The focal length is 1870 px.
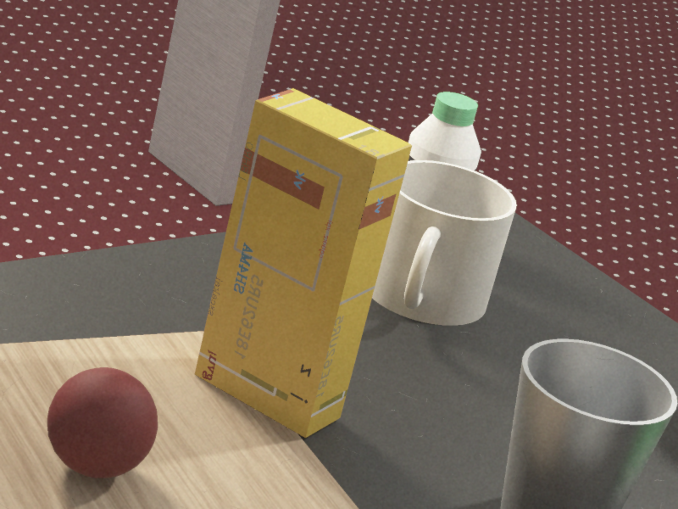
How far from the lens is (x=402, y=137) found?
332.4 centimetres

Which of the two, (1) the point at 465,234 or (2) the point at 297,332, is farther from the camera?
(1) the point at 465,234

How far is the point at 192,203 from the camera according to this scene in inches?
113.54

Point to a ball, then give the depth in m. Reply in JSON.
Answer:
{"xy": [102, 422], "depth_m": 0.971}

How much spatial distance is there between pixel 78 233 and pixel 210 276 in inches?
58.55

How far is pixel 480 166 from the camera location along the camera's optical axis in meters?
3.283

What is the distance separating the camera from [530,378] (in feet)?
3.324

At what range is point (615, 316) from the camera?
4.379ft

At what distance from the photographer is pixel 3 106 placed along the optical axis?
10.004 feet

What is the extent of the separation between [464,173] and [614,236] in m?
1.877

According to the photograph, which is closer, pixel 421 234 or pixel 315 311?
pixel 315 311

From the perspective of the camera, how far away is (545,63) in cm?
387.0

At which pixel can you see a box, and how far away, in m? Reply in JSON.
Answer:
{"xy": [300, 259], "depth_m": 1.058}

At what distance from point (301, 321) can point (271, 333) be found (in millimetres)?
24

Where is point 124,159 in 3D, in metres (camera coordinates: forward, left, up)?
(2.972, 0.342, 0.152)

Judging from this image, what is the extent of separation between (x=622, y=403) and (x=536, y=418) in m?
0.079

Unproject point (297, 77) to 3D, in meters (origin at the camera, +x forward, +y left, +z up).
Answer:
(3.471, 0.076, 0.328)

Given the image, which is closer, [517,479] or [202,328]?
[517,479]

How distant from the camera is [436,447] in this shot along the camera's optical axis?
111.7 centimetres
